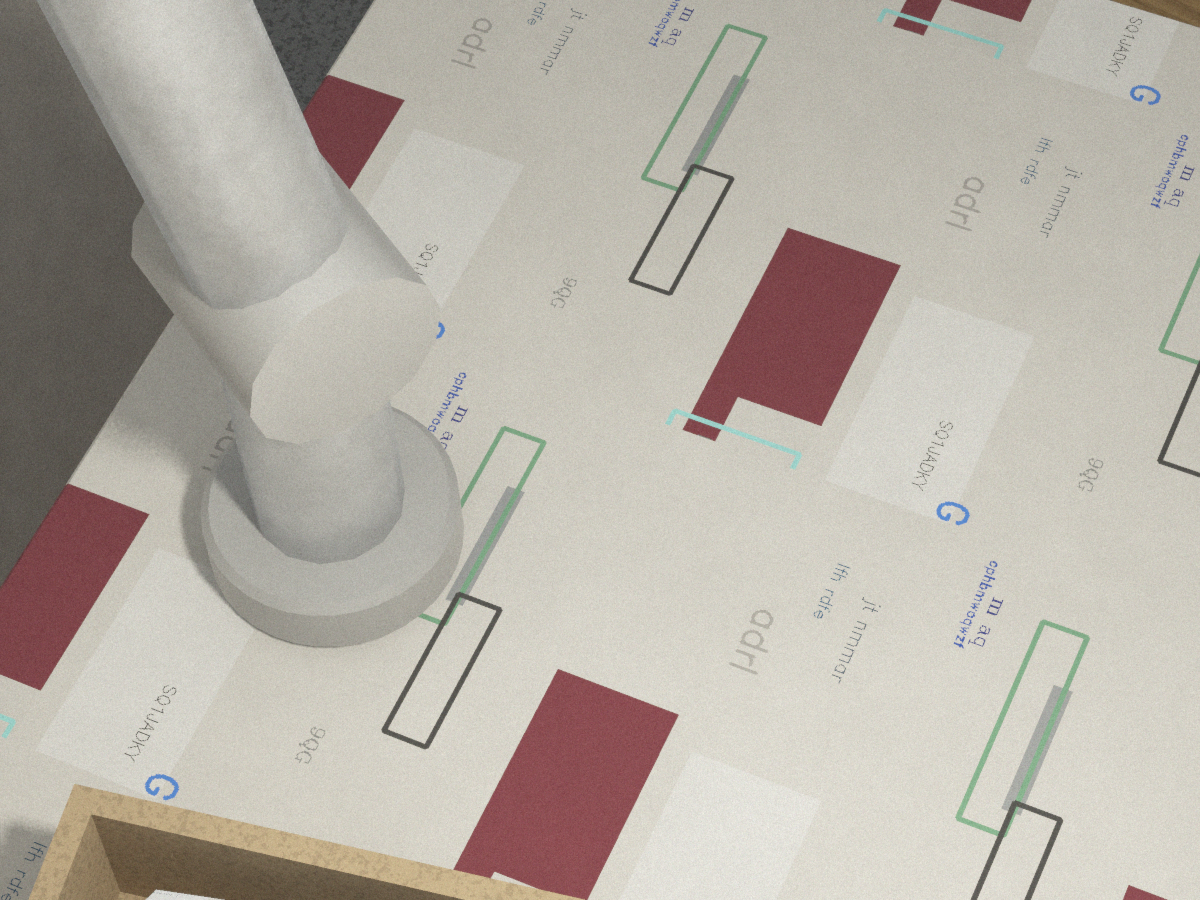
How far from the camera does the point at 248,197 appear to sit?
3.836ft

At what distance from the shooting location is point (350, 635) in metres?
1.401

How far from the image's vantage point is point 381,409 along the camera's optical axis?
4.379 ft

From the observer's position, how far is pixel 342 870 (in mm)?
1269

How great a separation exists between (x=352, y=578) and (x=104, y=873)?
0.169 meters

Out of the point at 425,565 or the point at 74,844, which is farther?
the point at 425,565

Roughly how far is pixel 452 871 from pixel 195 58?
35.6 centimetres

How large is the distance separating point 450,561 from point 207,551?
0.356ft

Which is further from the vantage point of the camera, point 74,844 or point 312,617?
point 312,617

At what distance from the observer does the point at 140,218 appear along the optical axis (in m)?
1.270

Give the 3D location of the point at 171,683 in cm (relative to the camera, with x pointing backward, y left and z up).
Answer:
(-140.5, 18.8, -10.3)

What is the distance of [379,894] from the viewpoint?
1.278m

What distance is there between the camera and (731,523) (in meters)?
1.439

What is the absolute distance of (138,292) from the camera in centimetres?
211.0

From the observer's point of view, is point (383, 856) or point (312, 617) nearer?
point (383, 856)

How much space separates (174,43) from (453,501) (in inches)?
14.69

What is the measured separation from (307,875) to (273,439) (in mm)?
179

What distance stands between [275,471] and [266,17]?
4.286 feet

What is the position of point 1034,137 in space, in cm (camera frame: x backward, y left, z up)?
(-155.4, -21.1, 15.2)

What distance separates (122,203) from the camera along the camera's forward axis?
2.041m

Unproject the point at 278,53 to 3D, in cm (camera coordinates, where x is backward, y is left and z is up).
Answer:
(-256.6, 25.8, 31.8)
